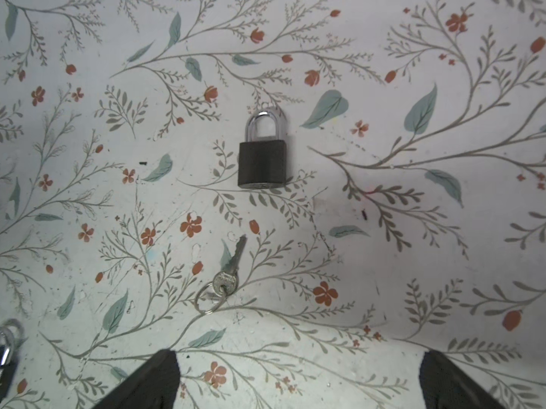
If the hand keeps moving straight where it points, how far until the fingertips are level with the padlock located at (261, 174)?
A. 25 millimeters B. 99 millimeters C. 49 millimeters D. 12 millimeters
B.
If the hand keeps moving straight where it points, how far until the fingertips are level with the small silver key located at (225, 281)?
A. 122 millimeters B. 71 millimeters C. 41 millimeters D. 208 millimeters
B.
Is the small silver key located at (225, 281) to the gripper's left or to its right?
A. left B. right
A.
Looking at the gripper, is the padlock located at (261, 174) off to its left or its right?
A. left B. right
A.
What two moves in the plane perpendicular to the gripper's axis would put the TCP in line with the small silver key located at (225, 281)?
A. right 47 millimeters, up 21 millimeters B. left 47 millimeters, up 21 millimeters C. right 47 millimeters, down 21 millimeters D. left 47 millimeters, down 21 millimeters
D.
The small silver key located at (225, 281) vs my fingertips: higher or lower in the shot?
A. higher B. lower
A.
